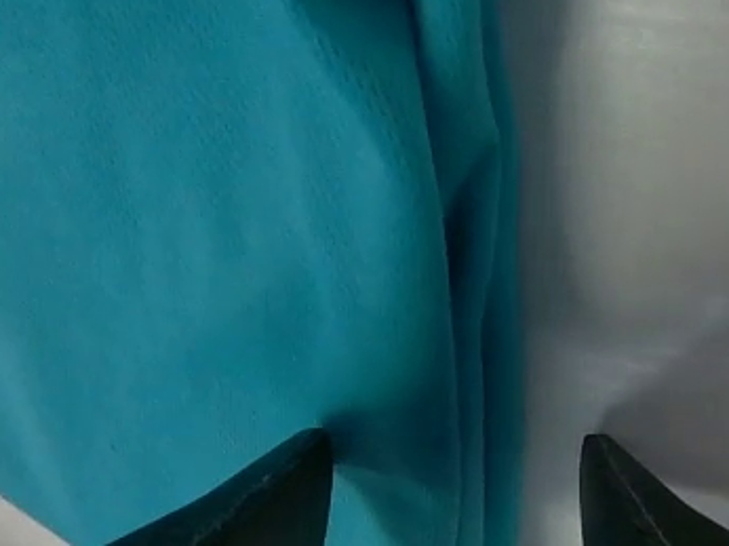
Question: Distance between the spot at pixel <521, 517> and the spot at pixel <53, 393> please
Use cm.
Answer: Approximately 11cm

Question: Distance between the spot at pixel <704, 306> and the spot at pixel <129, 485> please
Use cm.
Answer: Approximately 14cm

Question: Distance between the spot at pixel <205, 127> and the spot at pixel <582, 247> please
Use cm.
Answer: Approximately 6cm

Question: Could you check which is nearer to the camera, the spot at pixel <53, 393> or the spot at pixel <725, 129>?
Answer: The spot at pixel <725, 129>

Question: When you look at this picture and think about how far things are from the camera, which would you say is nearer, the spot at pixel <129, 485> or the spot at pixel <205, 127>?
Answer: The spot at pixel <205, 127>

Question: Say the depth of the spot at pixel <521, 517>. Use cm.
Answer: Approximately 17cm

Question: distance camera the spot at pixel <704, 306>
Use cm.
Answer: Approximately 11cm

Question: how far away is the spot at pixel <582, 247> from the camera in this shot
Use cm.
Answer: Approximately 12cm

